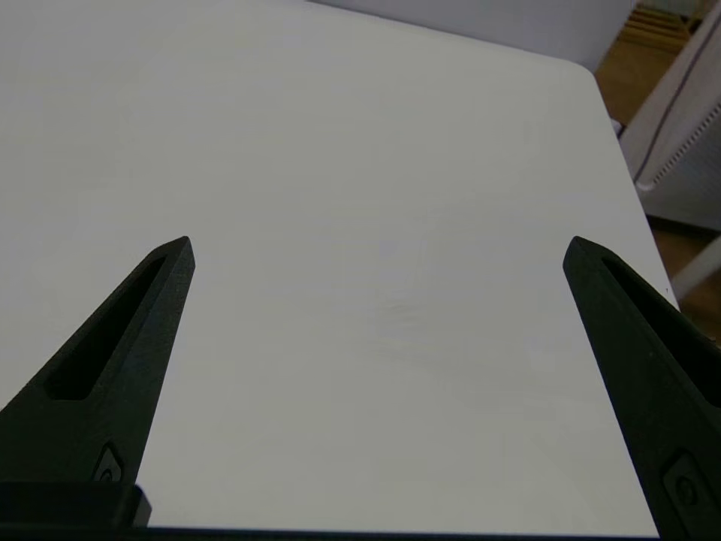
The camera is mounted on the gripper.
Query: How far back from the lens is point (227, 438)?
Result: 280 mm
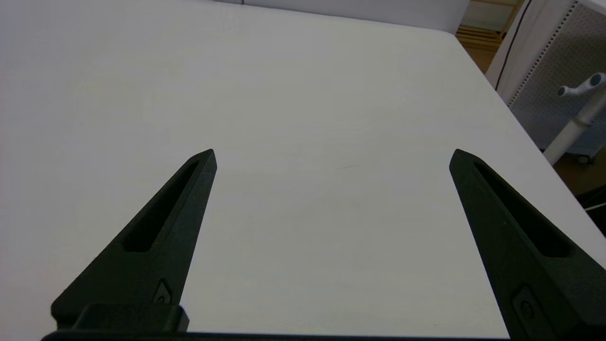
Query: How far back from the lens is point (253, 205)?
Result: 269 mm
